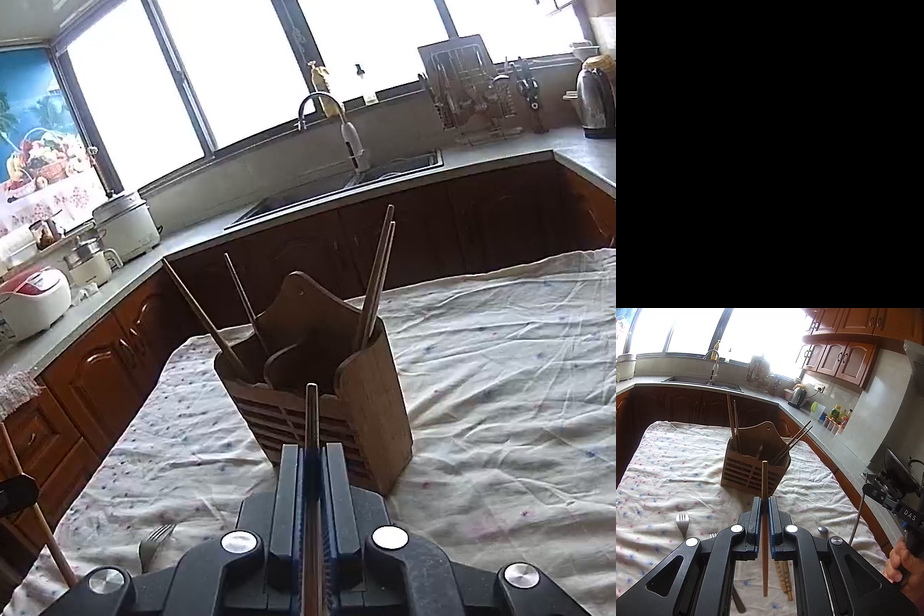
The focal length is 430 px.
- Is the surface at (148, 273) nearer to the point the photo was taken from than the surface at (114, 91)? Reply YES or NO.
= YES
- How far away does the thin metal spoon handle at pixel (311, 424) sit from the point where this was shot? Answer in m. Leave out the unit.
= 0.13
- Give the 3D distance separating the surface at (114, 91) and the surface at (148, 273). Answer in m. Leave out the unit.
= 1.38
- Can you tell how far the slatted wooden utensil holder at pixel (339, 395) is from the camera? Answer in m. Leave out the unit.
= 0.30
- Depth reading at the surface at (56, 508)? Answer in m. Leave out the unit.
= 0.96
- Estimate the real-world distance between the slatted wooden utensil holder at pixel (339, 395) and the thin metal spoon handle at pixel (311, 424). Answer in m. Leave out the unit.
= 0.17
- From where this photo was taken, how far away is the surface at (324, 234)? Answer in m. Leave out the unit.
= 1.41
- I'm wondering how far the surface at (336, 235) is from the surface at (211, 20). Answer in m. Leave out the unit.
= 1.44
